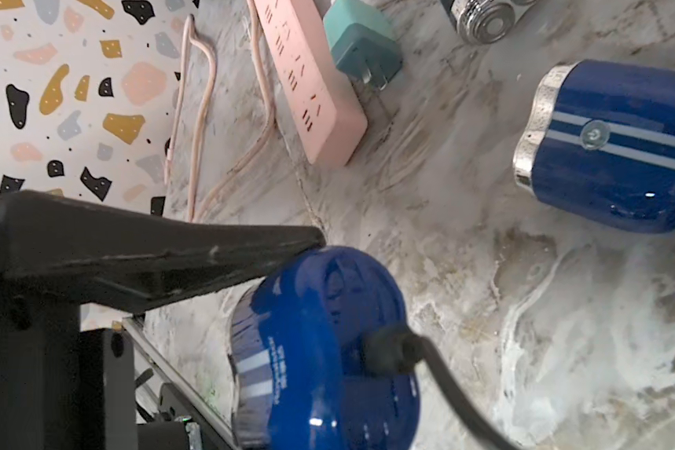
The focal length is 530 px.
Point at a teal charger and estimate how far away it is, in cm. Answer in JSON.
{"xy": [358, 30], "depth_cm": 31.9}
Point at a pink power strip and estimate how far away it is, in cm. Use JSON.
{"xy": [321, 98], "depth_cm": 35.5}
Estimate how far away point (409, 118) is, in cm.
32.7
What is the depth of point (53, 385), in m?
0.145
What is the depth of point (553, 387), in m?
0.228
